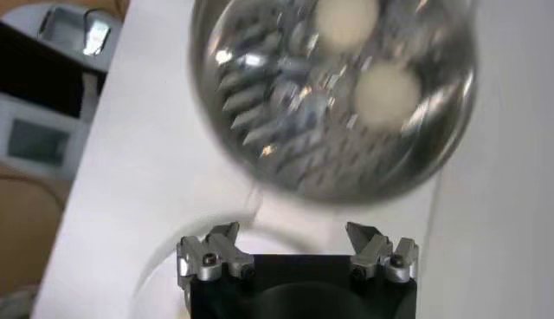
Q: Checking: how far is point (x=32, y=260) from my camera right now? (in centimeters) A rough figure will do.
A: It's roughly 92 cm from the lens.
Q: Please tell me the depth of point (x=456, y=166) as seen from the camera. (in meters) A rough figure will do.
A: Looks like 0.51 m.
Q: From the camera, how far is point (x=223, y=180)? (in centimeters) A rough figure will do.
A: About 46 cm from the camera.
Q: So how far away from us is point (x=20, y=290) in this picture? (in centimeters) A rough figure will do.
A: Roughly 91 cm.
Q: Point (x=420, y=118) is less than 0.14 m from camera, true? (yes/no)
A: No.
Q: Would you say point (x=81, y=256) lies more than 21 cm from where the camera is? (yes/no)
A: Yes.
